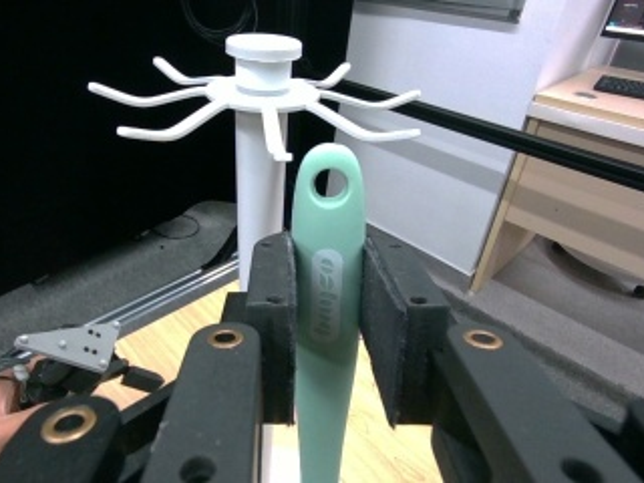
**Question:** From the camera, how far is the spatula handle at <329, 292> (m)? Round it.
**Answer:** 0.1

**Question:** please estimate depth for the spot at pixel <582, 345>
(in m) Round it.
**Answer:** 1.5

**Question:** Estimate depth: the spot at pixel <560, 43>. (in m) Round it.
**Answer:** 1.3

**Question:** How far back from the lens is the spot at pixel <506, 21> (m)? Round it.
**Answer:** 1.3

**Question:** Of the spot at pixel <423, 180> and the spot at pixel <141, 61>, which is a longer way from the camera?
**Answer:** spot at pixel <423, 180>

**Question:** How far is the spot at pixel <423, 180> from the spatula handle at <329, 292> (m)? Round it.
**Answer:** 1.6

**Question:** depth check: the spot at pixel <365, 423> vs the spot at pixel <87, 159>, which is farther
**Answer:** spot at pixel <87, 159>

